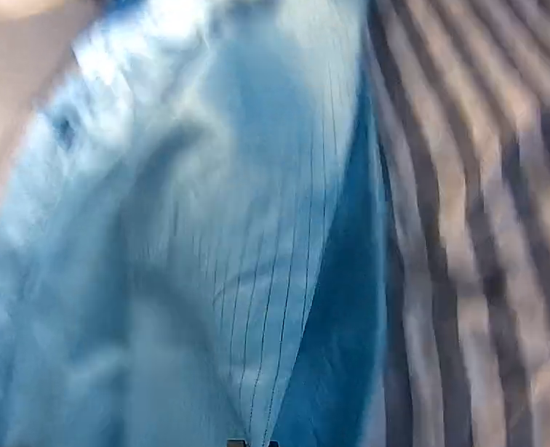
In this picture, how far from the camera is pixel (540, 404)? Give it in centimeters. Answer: The camera is 11.7 cm from pixel (540, 404).
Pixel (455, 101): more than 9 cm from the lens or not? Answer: yep
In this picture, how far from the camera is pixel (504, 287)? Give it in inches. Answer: Its depth is about 5.6 in.
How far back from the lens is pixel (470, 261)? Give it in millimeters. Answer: 153 mm.
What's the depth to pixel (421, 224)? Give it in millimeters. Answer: I'd estimate 171 mm.
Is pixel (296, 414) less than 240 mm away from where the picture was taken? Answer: yep
